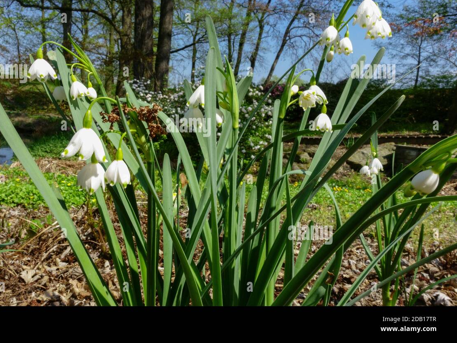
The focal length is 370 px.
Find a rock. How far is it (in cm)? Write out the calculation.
Pixel: (367, 155)
Edge pixels: (347, 161), (394, 149)
Span in the image = sqrt((394 - 347)**2 + (161 - 149)**2) = 49 px
Real span ~ 65.0 cm
Distance = focal length * real span / span in the image = 370 * 65.0 / 49 = 490.8 cm
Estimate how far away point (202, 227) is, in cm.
147.6
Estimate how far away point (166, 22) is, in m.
6.544
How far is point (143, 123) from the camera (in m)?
1.503
